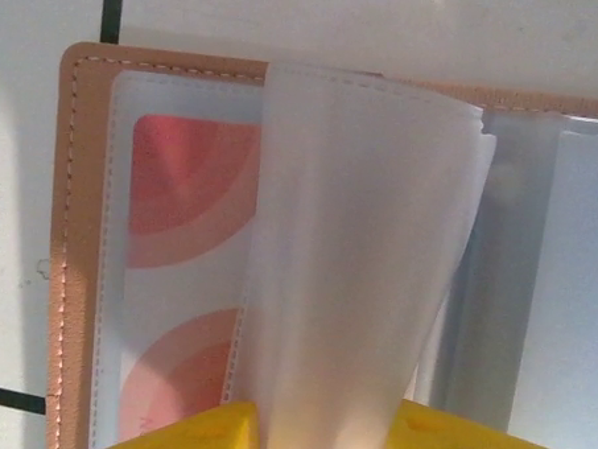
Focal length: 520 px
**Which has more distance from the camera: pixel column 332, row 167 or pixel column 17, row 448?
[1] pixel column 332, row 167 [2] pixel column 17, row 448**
2

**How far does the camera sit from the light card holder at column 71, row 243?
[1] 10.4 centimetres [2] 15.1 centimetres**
1

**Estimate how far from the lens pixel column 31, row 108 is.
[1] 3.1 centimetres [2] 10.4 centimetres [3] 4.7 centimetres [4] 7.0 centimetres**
2

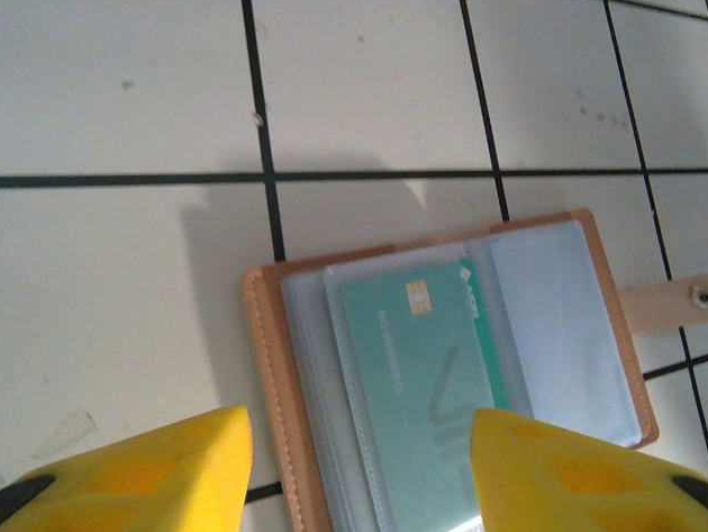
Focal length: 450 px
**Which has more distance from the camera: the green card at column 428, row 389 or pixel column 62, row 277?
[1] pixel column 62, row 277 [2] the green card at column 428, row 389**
2

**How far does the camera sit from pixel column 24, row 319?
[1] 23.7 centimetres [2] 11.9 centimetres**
2

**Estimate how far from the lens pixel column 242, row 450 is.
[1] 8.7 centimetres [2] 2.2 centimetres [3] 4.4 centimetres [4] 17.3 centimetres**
1

